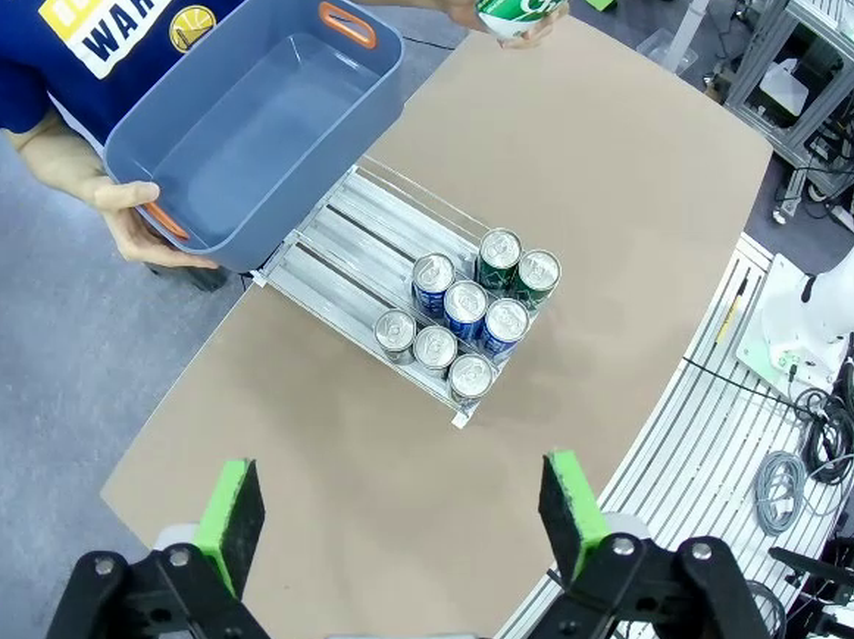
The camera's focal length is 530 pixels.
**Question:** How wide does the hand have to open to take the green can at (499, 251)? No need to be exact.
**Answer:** 5 cm

